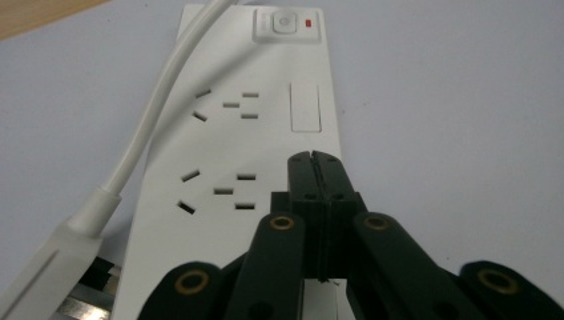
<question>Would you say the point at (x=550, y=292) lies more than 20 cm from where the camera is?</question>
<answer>No</answer>
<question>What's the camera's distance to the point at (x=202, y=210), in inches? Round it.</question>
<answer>5 in</answer>
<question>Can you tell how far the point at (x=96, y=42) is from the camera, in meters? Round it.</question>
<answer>0.19 m</answer>
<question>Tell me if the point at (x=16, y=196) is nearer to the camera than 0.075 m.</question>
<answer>No</answer>
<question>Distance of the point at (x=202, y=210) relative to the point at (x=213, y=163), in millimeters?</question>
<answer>21 mm</answer>
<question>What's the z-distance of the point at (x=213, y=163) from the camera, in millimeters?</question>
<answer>124 mm</answer>
